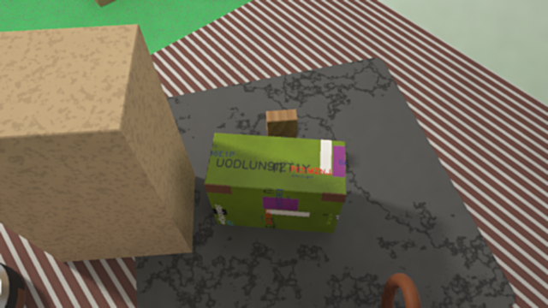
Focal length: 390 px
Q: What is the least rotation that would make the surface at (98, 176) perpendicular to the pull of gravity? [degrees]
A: 90°.
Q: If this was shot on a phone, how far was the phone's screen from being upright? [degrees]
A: 58°.
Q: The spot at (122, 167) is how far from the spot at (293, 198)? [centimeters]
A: 14.6 cm.
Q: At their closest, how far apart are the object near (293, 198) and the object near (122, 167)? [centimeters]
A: 2.5 cm.
